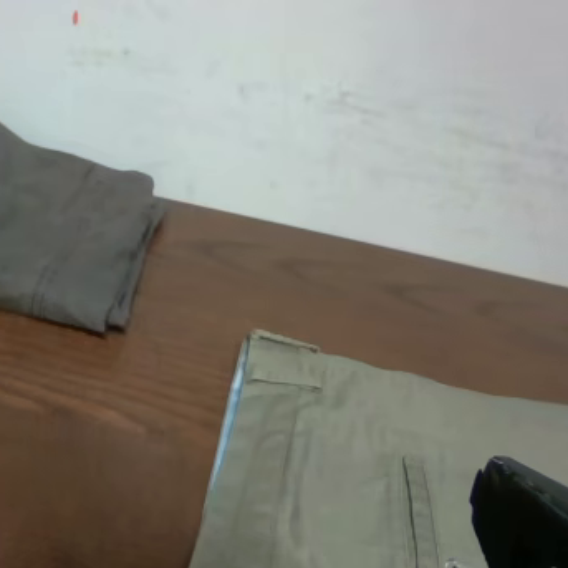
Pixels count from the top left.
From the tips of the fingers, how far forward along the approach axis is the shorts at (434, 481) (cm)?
16.8 cm.
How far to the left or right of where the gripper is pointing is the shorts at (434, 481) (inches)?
5.0 in to the right.
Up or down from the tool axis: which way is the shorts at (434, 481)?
Down.
